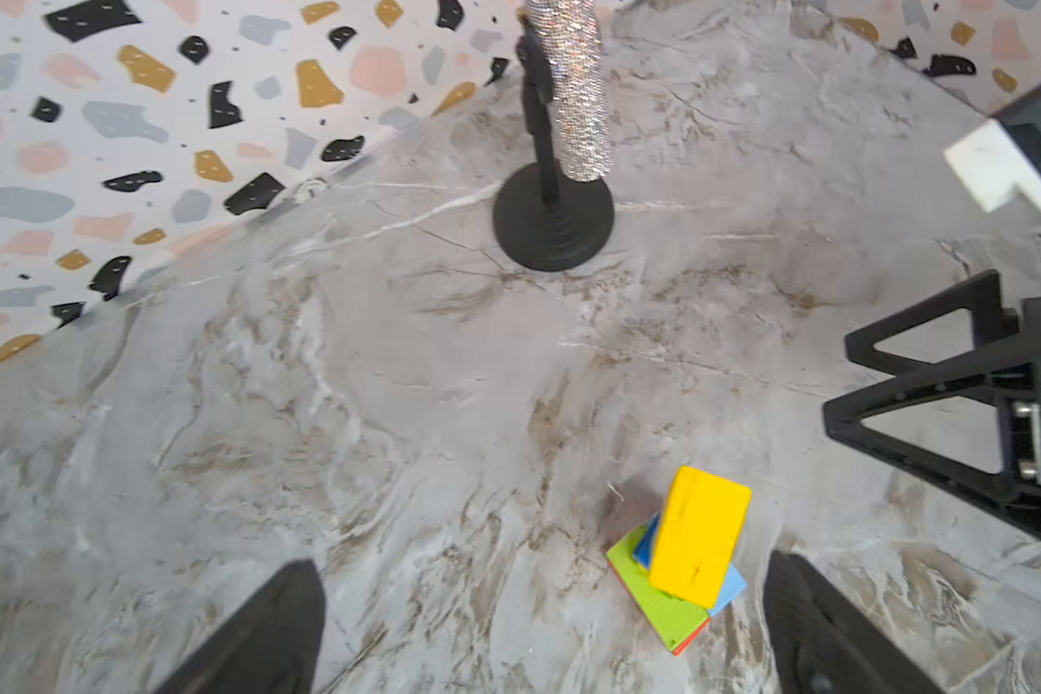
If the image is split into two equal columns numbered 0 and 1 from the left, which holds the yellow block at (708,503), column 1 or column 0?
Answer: column 1
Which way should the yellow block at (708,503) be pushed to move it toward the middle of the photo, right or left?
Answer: left
